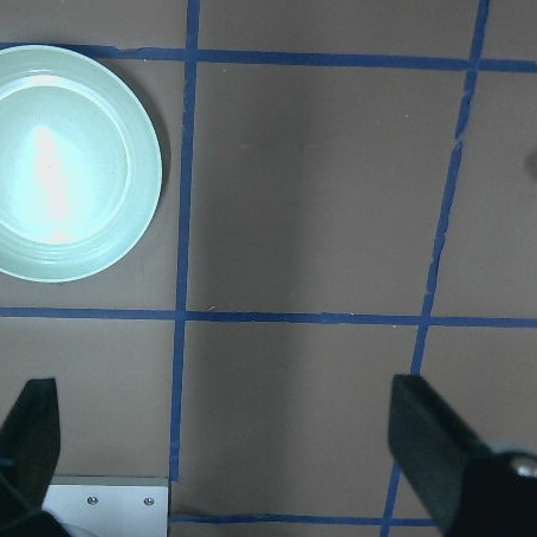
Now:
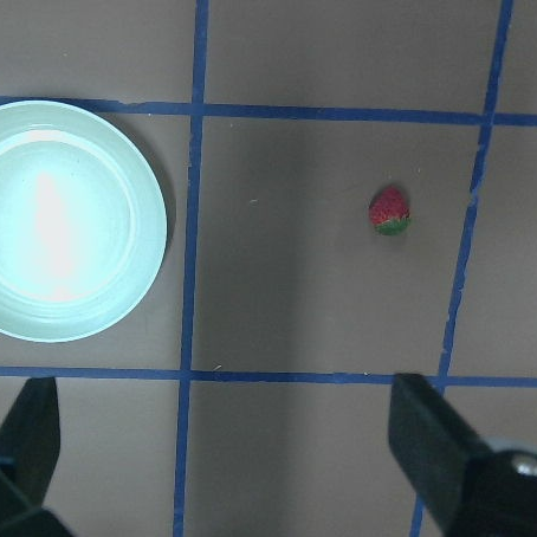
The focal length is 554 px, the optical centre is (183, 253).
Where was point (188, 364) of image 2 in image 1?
[184, 305]
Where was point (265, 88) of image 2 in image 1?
[257, 33]
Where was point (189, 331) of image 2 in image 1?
[184, 273]
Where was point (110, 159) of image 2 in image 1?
[107, 104]
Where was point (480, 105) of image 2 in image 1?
[467, 51]
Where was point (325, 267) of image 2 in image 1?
[315, 211]
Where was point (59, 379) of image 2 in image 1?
[60, 319]
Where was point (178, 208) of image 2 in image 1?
[172, 153]
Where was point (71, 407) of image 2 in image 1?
[72, 346]
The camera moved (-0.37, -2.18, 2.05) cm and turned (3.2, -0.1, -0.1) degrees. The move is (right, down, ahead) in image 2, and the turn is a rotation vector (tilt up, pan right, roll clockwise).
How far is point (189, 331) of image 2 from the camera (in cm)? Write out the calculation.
Same point in image 1: (184, 273)
Lens distortion: small
Corrected for the turn = (184, 273) rotated by (-3.2, 0.1, 0.1) degrees = (185, 304)
Parallax in y = 304 - 331 = -27 px
Pixels from centre = 304 - 253 = 51 px
Depth = (focal length * move down - pixels from centre * move ahead) / parallax = (554 * (-2.18) - 51 * 2.05) / (-27) = (-1207.72 - 104.55) / (-27) = -1312.27 / (-27) = 48.6 cm
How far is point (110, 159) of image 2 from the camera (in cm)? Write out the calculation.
Same point in image 1: (107, 104)
Lens distortion: small
Corrected for the turn = (107, 104) rotated by (-3.2, 0.1, 0.1) degrees = (109, 137)
Parallax in y = 137 - 159 = -22 px
Pixels from centre = 137 - 253 = -116 px
Depth = (focal length * move down - pixels from centre * move ahead) / parallax = (554 * (-2.18) - (-116) * 2.05) / (-22) = (-1207.72 - (-237.8)) / (-22) = -969.92 / (-22) = 44.1 cm
